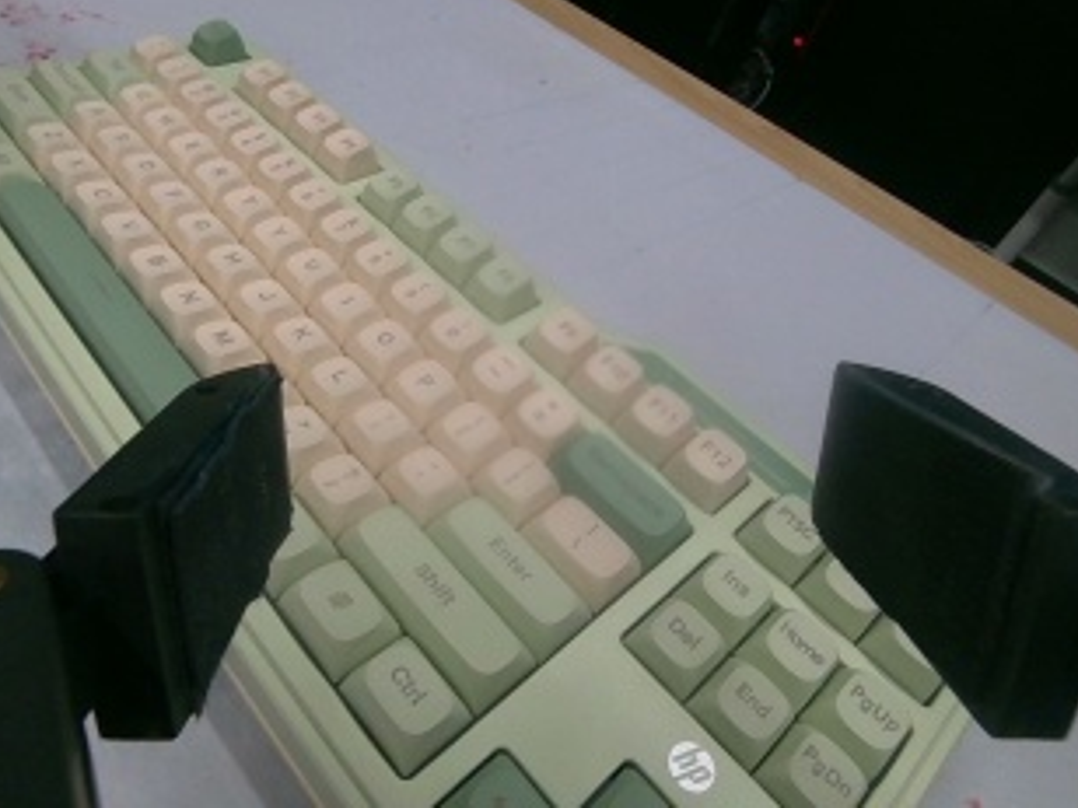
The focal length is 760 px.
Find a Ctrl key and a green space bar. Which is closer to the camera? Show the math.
Ctrl key: pixel (407, 708), depth: about 15.0 cm
Green space bar: pixel (145, 365), depth: about 19.6 cm
Depths: 15.0 < 19.6
Closer: Ctrl key
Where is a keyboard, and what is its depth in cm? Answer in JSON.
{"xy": [561, 624], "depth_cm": 16.9}
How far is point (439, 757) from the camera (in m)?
0.151
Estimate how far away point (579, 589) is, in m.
0.179
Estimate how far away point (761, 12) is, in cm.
173.5
